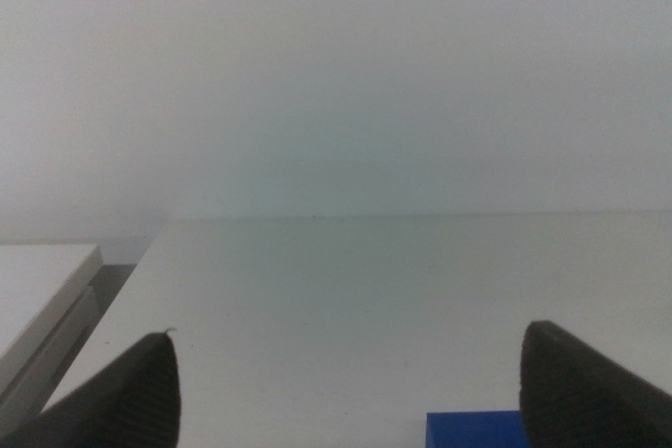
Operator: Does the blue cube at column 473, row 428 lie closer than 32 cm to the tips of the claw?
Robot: Yes.
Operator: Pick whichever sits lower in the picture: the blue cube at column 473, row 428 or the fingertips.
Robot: The blue cube at column 473, row 428.
